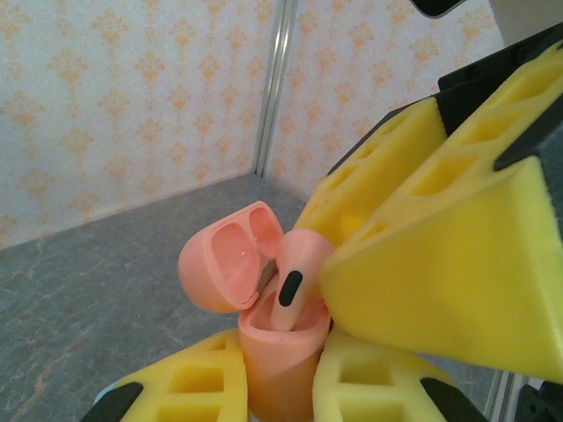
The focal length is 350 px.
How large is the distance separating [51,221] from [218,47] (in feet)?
1.582

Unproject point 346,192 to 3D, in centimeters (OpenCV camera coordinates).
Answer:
(1.8, -0.5, 9.2)

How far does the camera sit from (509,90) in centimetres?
6.7

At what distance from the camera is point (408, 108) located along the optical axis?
10.8 cm

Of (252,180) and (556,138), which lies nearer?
(556,138)

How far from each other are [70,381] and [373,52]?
2.555ft

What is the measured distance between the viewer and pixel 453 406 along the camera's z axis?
0.178ft

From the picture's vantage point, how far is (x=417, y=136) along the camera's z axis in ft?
0.324

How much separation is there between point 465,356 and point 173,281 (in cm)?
56.7

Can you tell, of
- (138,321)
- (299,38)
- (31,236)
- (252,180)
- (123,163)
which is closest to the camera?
(138,321)

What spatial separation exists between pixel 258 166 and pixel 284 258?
3.087 feet

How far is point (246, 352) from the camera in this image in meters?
0.075

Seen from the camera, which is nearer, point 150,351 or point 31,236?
point 150,351

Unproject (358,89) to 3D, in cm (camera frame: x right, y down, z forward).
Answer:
(18.4, -27.8, 78.0)

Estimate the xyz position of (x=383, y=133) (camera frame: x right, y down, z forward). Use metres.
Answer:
(0.033, -0.025, 0.108)

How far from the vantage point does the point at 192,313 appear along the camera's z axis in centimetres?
53.0

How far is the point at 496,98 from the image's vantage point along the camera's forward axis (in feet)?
0.221

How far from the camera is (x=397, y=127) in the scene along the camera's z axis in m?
0.104

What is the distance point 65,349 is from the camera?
17.35 inches

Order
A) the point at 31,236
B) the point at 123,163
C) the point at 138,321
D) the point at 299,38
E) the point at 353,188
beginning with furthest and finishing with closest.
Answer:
the point at 299,38 > the point at 123,163 > the point at 31,236 > the point at 138,321 > the point at 353,188

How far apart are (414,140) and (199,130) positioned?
759 millimetres

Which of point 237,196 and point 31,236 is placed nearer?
point 31,236

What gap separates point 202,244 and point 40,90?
0.598m
